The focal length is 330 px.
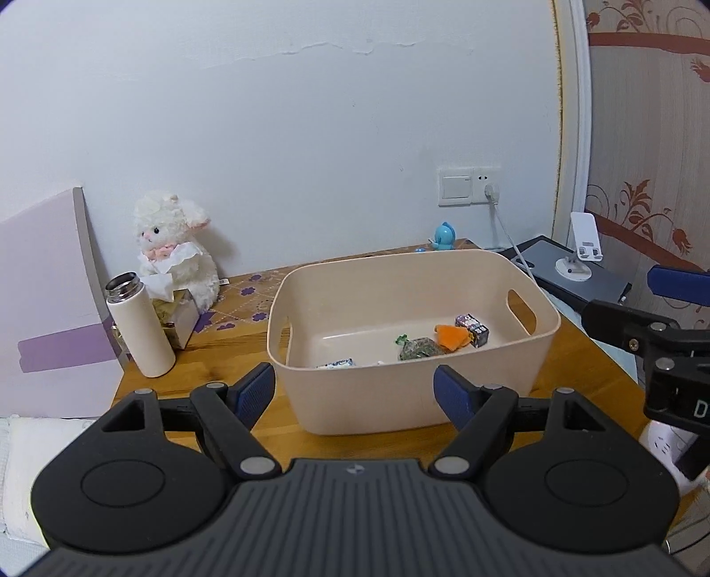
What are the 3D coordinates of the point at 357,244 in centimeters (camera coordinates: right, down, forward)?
(0.2, -10.2, 74.5)

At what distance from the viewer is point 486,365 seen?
284 millimetres

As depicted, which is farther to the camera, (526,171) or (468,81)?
(526,171)

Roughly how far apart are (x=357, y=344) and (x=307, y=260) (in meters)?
0.318

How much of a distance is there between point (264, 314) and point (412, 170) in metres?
0.433

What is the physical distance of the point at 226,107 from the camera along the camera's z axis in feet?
1.740

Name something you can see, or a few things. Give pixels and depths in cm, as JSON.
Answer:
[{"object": "small patterned box", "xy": [473, 329], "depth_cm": 44.1}]

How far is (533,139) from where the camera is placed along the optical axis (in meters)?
0.714

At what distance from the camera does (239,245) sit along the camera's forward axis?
0.675m

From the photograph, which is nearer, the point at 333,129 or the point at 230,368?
the point at 230,368

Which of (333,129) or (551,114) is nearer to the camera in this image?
(333,129)

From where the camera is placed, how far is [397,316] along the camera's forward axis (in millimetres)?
488

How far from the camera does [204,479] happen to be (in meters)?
0.052

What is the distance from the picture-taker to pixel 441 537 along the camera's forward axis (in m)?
0.041

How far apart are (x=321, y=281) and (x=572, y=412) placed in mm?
391

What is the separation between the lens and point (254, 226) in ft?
2.178

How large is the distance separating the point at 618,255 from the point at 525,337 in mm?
611

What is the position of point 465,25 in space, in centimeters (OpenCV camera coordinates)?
(24.2, -59.1, 53.7)
